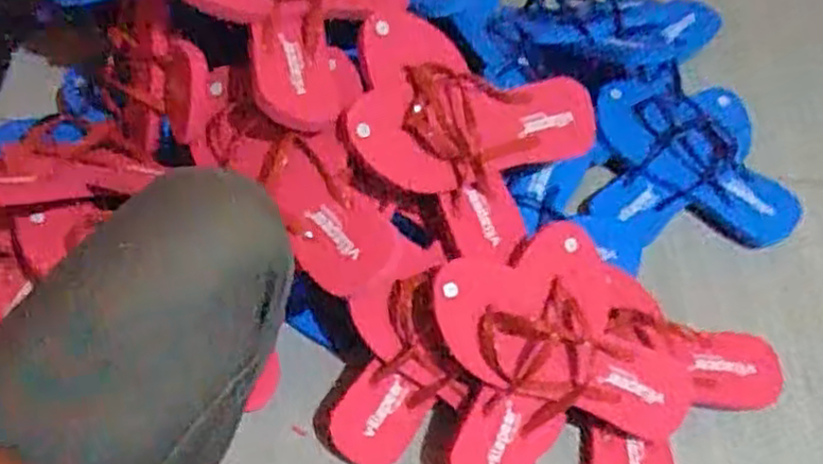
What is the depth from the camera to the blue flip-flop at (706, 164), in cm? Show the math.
Opposite edges: (585, 206), (802, 205)
Real span across the view ≈ 23.9 cm
Span in the image = √((802 − 585)² + (206 − 205)²) = 217 px
Focal length ≈ 770 px
Depth = focal length × real span ÷ span in the image = 770 × 23.9 ÷ 217 = 84.8 cm
